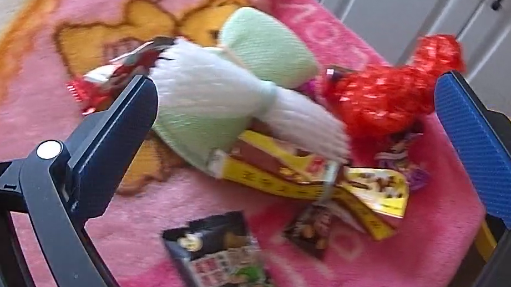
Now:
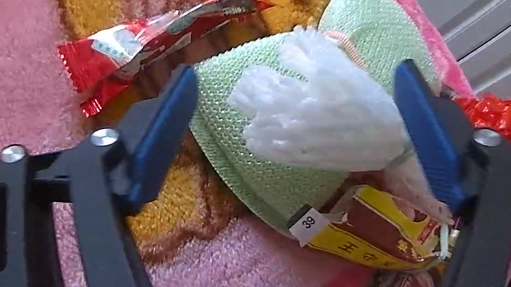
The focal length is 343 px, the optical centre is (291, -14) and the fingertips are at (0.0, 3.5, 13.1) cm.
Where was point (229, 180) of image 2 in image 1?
[170, 142]
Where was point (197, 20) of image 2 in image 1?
[142, 55]
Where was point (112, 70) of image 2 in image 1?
[98, 89]
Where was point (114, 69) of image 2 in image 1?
[98, 89]
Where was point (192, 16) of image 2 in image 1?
[138, 54]
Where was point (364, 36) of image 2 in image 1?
[239, 43]
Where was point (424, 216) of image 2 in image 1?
[308, 153]
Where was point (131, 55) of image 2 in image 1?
[107, 80]
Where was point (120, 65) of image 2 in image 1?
[101, 86]
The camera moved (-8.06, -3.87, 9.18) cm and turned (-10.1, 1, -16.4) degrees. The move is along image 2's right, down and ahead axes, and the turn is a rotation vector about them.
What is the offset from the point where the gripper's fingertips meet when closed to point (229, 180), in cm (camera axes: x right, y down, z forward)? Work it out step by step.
Same point in image 1: (170, 142)
Lens distortion: significant, but it mostly cancels in the depth
Without the rotation = (170, 142) rotated by (10.1, -1, 16.4) degrees = (141, 37)
Shift in y = 37 - 180 = -143 px
Pixels from centre = 37 - (-14) = 51 px
Depth = (focal length × move down - pixels from centre × move ahead) / shift = (343 × (-3.87) - 51 × 9.18) / (-143) = (-1327.41 - 468.18) / (-143) = -1795.59 / (-143) = 12.6 cm
Right of the camera ≈ -2.6 cm
Down from the camera ≈ 8.2 cm
From the fingertips = (right, down, depth) - fingertips = (-2.6, 8.2, 12.6) - (0.0, 3.5, 13.1) = (-2.6, 4.7, -0.5) cm
Would the fingertips close on that exact spot? no
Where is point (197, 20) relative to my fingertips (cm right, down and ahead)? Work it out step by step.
Same point in image 1: (142, 55)
Lens distortion: significant, but it mostly cancels in the depth
Without the rotation = (142, 55) rotated by (10.1, -1, 16.4) degrees = (131, -51)
Shift in y = -51 - 20 = -71 px
Pixels from centre = -51 - (-14) = -37 px
Depth = (focal length × move down - pixels from centre × move ahead) / shift = (343 × (-3.87) - (-37) × 9.18) / (-71) = (-1327.41 - (-339.66)) / (-71) = -987.75 / (-71) = 13.9 cm
Right of the camera ≈ -4.0 cm
Down from the camera ≈ 1.4 cm
From the fingertips = (right, down, depth) - fingertips = (-4.0, 1.4, 13.9) - (0.0, 3.5, 13.1) = (-4.0, -2.1, 0.8) cm
Would the fingertips close on that exact spot? maybe
